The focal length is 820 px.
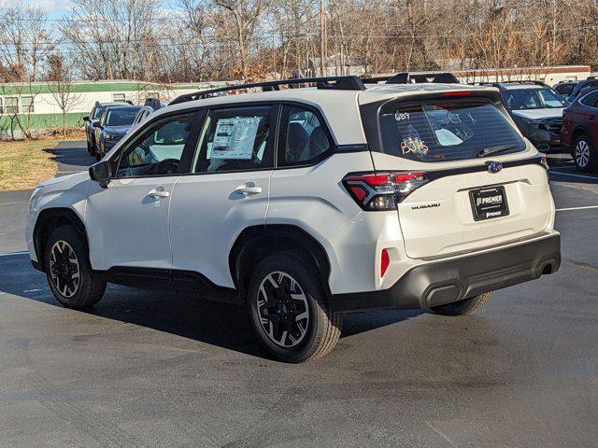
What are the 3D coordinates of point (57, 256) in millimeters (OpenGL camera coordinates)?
(-2154, -288, -7355)

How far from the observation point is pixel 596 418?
4328 millimetres

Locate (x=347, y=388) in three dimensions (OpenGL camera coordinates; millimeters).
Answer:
(289, -991, -4953)

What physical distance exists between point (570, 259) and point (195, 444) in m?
5.44

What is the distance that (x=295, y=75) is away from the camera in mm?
56031

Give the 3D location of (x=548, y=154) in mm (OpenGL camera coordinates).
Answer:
(6408, 1785, -21141)

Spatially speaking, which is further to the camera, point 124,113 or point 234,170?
point 124,113

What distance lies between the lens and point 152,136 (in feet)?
21.8

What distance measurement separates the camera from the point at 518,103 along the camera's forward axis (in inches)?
859

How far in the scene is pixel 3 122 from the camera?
54.4 meters

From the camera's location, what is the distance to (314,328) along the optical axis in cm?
530

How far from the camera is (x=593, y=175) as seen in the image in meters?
16.5

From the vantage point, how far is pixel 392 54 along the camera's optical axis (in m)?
79.0

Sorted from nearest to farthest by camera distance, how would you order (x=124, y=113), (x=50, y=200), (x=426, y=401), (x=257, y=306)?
(x=426, y=401), (x=257, y=306), (x=50, y=200), (x=124, y=113)

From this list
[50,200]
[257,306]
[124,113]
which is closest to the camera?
[257,306]

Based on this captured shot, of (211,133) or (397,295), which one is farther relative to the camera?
(211,133)

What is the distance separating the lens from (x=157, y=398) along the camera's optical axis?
491 cm

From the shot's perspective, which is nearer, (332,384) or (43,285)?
(332,384)

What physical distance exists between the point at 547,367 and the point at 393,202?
57.9 inches

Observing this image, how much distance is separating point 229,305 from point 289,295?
200 centimetres

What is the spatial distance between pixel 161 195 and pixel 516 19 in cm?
7361

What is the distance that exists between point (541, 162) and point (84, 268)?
3885 millimetres

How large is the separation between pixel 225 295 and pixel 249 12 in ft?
236
